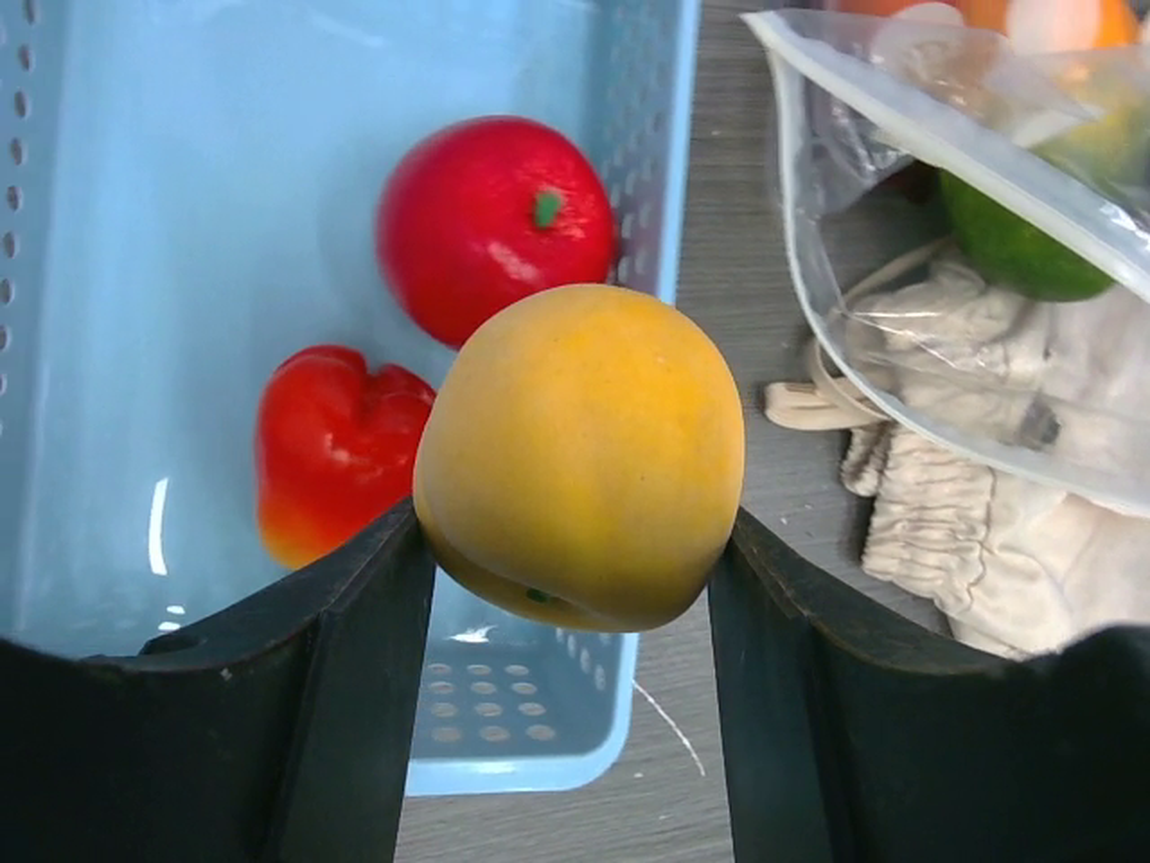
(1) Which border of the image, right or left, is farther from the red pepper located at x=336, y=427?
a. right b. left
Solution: a.
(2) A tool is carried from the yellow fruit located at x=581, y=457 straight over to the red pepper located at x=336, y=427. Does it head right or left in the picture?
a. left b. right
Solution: a.
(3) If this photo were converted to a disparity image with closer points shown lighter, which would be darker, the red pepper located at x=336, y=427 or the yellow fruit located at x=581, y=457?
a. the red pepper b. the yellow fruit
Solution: a.
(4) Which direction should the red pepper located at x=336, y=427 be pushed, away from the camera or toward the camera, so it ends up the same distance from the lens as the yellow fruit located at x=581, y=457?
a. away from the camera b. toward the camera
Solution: b.
